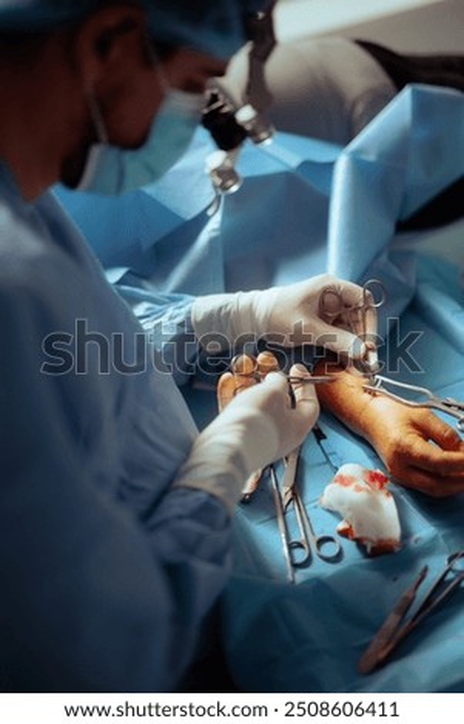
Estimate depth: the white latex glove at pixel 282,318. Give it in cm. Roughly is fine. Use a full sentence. The white latex glove at pixel 282,318 appears at a camera distance of 155 centimeters.
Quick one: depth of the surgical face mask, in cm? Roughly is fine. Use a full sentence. From where the picture was taken, the surgical face mask is about 115 centimeters away.
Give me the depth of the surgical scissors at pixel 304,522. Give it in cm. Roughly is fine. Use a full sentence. Seen from the camera, the surgical scissors at pixel 304,522 lie at a depth of 137 centimeters.
